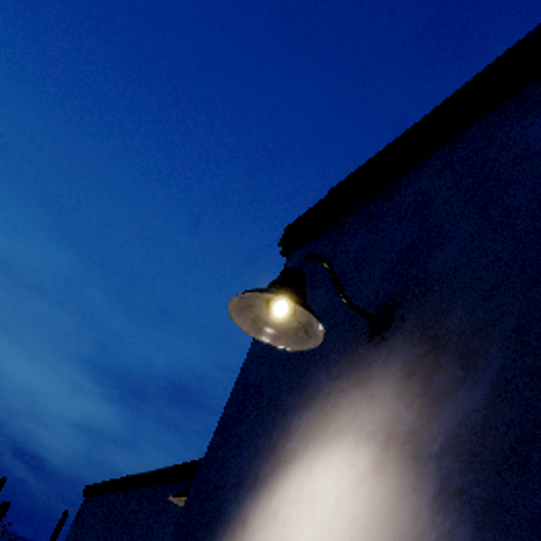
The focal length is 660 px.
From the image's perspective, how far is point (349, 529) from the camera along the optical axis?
2604 millimetres

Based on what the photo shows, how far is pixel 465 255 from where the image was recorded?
3.15 metres

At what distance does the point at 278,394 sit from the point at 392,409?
1.19m

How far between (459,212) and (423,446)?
4.26 feet

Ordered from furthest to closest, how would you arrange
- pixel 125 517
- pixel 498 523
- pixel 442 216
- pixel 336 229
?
pixel 125 517
pixel 336 229
pixel 442 216
pixel 498 523

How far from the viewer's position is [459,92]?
4.07 m

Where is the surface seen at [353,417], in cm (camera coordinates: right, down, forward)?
(36, 70, 310)

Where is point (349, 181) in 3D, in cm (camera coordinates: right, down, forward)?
(48, -54, 480)

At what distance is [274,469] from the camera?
3.44 metres

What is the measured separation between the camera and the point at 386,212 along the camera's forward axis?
13.7 ft

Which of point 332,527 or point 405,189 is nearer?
point 332,527

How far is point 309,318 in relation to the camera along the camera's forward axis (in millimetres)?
3114

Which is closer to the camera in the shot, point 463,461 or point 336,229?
point 463,461

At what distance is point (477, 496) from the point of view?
2.18 metres

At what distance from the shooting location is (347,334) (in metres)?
3.67

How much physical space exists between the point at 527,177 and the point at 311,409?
1.41 metres

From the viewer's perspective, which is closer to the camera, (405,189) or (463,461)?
(463,461)

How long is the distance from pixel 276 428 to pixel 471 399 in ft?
4.76

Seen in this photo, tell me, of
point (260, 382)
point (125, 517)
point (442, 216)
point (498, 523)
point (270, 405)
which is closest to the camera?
point (498, 523)

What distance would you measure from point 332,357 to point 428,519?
1.43 m

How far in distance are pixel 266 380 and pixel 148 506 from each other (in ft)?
22.2

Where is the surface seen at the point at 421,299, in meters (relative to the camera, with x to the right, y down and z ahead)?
(0.66, 0.17, 3.23)

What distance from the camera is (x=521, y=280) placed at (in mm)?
2703
